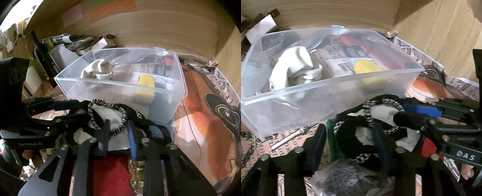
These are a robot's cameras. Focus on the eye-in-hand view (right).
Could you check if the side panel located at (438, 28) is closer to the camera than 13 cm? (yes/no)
no

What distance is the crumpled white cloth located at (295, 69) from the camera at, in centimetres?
Maybe 12.7 cm.

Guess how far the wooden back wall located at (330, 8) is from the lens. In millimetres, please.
Estimated at 275 mm.

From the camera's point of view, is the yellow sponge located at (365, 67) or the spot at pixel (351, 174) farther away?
My answer is the yellow sponge located at (365, 67).

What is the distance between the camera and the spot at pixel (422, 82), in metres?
I'd say 0.275 m.

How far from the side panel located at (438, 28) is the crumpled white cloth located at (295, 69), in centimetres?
Straight line: 41.4 cm.

